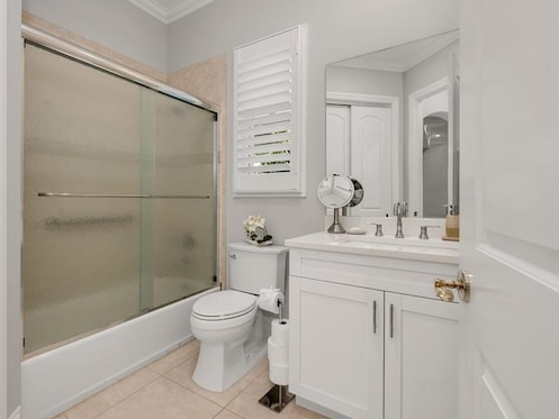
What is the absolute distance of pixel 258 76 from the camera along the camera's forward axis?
7.26 ft

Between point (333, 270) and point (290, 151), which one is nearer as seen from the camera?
point (333, 270)

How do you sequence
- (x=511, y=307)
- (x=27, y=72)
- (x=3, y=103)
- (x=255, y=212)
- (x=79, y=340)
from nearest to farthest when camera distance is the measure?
(x=511, y=307) → (x=3, y=103) → (x=27, y=72) → (x=79, y=340) → (x=255, y=212)

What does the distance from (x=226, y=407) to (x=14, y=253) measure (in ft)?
4.06

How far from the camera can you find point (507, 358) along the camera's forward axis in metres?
0.43

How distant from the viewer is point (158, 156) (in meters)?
2.00

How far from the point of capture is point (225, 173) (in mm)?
2397

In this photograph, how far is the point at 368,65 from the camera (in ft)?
6.17

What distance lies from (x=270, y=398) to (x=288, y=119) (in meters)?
1.74

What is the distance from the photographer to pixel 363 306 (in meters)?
1.33

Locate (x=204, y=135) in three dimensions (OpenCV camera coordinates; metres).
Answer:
(-0.63, -0.61, 2.37)

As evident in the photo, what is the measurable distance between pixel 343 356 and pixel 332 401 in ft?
0.73

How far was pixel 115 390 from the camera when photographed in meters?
1.58

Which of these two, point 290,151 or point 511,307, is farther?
point 290,151

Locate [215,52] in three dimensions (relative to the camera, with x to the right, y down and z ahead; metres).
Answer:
(-0.56, -1.34, 2.43)

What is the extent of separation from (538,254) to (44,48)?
191 centimetres

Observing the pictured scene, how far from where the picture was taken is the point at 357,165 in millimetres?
1937

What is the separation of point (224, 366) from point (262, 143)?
151 centimetres

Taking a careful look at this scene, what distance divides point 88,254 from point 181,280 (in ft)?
2.50

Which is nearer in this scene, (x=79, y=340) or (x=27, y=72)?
(x=27, y=72)

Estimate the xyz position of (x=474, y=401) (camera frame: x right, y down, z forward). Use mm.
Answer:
(363, 364, 607)

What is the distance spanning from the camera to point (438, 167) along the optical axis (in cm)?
170

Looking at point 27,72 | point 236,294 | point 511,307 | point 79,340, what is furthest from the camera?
point 236,294
